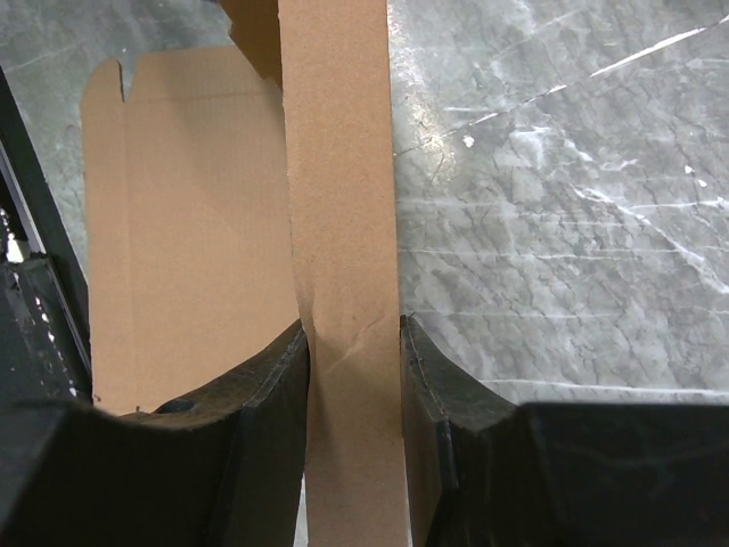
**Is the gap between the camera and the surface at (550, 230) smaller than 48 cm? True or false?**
true

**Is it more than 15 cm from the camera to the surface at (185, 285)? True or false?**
true

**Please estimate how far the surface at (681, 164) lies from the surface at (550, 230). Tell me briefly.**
Roughly 7.9 cm.

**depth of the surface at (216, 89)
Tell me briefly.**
Depth: 26.8 cm.

